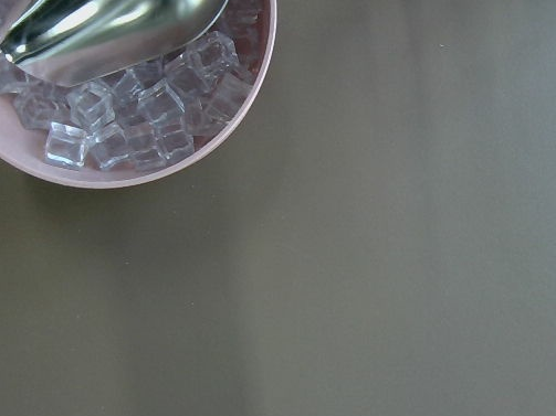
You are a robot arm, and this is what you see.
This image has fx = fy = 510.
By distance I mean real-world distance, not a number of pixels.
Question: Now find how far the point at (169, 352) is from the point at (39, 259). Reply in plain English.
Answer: The direct distance between the point at (39, 259) and the point at (169, 352) works out to 4.7 in.

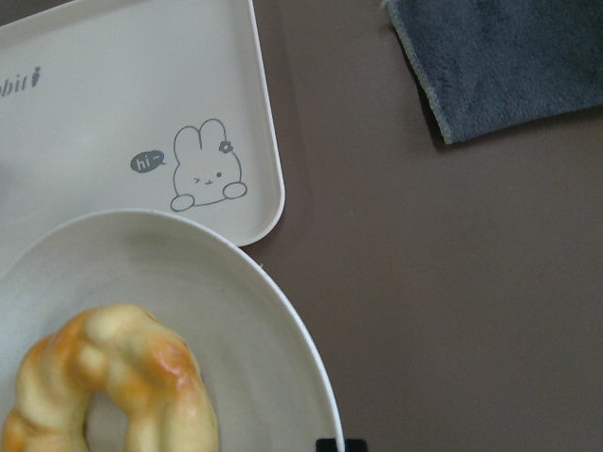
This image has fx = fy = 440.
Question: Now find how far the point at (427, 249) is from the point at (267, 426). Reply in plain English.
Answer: The direct distance between the point at (267, 426) and the point at (427, 249) works out to 6.1 in.

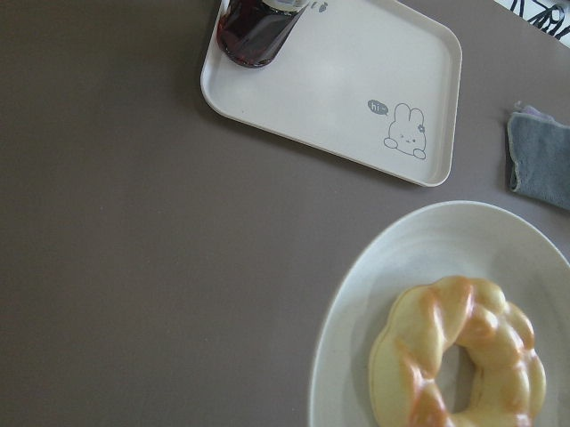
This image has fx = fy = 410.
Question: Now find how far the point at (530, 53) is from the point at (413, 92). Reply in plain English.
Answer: The direct distance between the point at (413, 92) and the point at (530, 53) works out to 9.3 in.

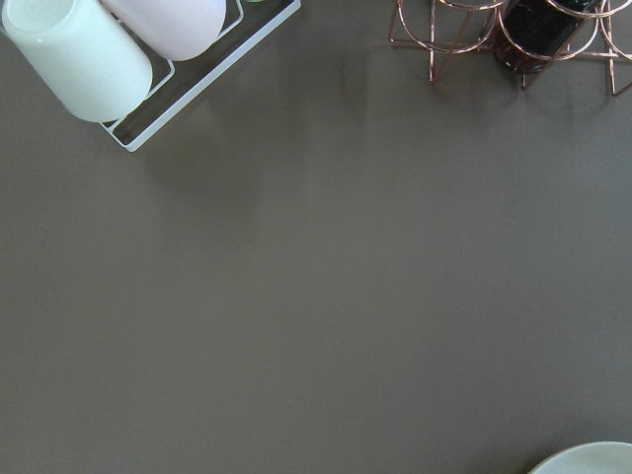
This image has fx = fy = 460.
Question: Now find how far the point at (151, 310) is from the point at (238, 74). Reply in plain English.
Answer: The direct distance between the point at (238, 74) and the point at (151, 310) works out to 9.4 in.

